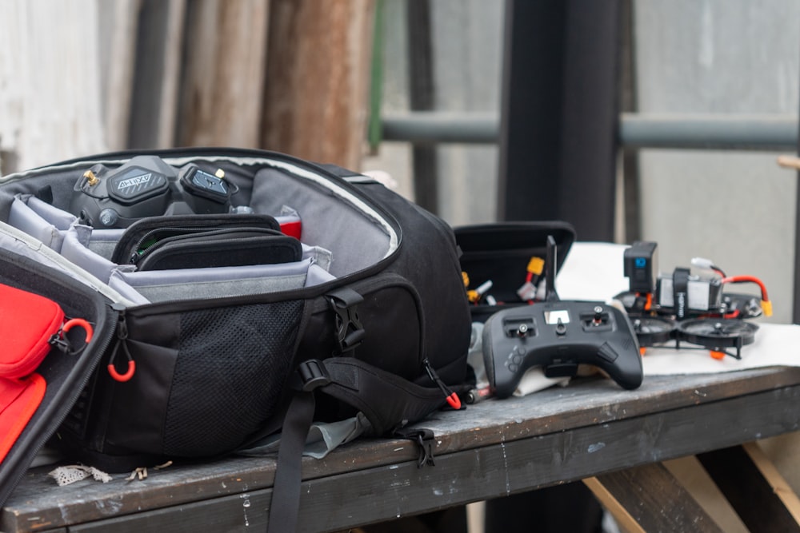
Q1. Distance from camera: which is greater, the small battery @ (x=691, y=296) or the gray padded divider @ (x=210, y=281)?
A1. small battery

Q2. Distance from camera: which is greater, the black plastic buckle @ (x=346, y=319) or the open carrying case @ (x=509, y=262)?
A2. open carrying case

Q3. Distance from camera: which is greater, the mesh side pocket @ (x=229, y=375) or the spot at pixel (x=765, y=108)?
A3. spot at pixel (x=765, y=108)

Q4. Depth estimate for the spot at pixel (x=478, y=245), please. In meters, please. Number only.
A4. 1.836

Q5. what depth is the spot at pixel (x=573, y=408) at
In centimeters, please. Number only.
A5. 158.8

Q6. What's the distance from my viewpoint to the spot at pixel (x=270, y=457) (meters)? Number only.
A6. 1.396

